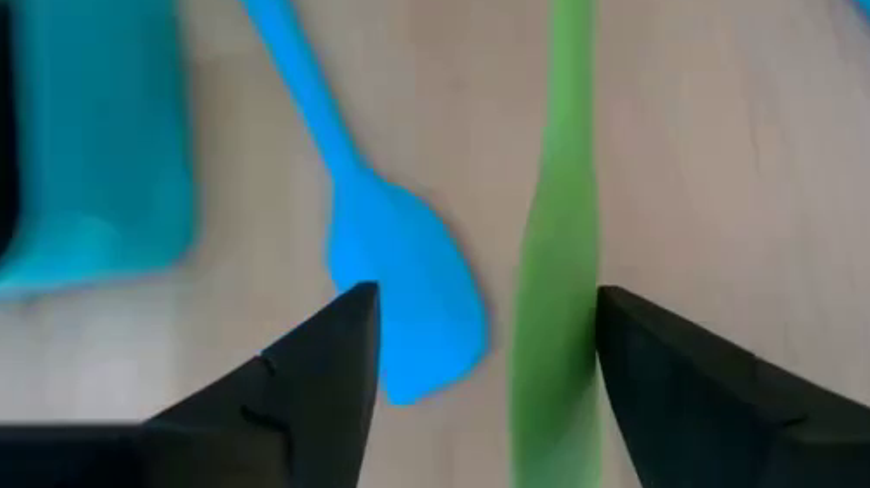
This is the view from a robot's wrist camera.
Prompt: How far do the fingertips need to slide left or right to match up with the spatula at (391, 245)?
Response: It comes to 25mm left.

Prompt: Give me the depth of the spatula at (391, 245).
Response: I'd say 172mm.

